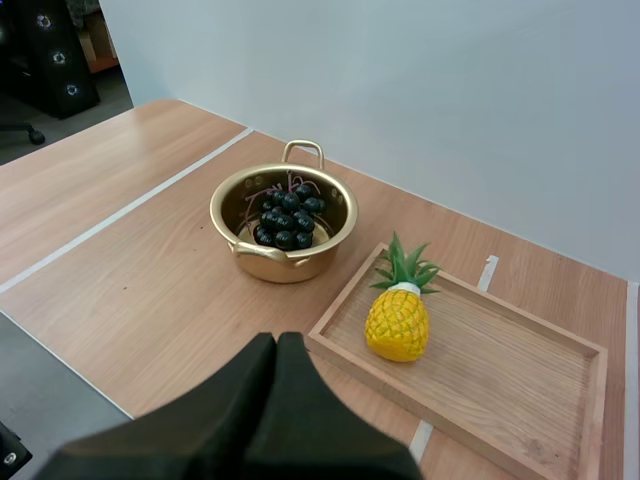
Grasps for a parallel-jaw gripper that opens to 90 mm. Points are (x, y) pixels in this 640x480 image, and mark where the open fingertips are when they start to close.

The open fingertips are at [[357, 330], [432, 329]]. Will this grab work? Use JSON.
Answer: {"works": true}

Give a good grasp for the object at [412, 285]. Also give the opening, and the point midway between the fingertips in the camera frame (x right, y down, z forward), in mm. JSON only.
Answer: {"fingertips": [[358, 284], [433, 307]], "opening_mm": 81, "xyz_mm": [74, 55, 404]}

